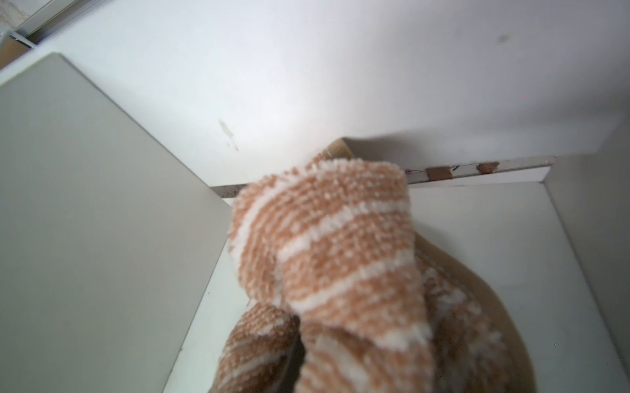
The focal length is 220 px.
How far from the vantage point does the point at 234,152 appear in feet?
0.36

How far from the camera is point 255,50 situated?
68 mm

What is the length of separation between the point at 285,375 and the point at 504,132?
103 mm

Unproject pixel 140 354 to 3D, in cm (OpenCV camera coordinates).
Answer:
(-8.3, 7.0, 10.4)

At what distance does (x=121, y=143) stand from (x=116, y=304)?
67mm

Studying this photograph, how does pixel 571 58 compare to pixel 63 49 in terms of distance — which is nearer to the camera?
pixel 571 58

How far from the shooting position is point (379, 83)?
6.8cm

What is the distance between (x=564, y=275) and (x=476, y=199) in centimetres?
3.8

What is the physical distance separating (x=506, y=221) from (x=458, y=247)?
0.077 ft

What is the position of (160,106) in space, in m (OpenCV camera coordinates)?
(-0.066, -0.035, 0.093)

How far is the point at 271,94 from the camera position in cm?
7.8

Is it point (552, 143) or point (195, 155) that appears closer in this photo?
point (552, 143)

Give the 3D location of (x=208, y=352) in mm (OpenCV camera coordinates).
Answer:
(-56, 77, 116)

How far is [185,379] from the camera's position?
111 millimetres

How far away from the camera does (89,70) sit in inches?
3.24

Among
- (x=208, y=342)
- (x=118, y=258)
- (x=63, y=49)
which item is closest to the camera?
(x=63, y=49)

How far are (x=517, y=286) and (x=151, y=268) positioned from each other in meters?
0.16

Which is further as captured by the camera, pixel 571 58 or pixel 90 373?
pixel 90 373

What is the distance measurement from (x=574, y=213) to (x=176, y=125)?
6.57 inches

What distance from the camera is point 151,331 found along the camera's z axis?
108 millimetres

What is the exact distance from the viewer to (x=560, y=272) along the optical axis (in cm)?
8.2

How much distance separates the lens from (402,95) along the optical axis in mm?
69

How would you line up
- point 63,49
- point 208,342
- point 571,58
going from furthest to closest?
1. point 208,342
2. point 63,49
3. point 571,58
